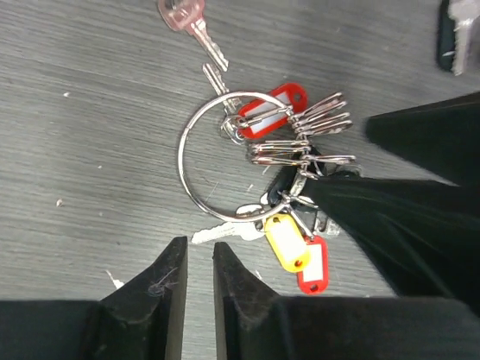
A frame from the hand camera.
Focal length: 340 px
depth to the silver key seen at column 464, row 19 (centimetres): 21.2
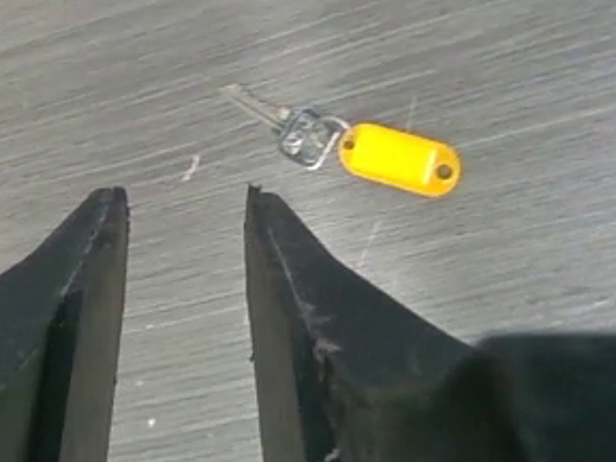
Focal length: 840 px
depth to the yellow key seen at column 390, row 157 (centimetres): 33.9
